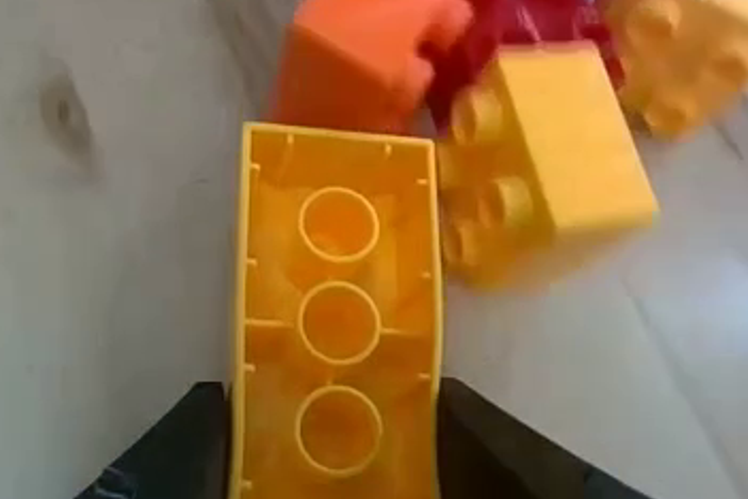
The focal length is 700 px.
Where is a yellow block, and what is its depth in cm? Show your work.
Pixel: (335, 271)
Endpoints: (236, 336), (440, 344)
Apparent span = sqrt((440 - 236)**2 + (344 - 336)**2) = 204 px
Physical span ~ 3.0 cm
Depth = focal length * physical span / apparent span = 700 * 3.0 / 204 = 10.3 cm
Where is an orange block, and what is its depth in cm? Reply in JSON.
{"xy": [384, 7], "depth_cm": 11.2}
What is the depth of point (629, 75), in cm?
14.0
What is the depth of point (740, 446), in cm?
13.2
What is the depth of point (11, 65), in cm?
13.5
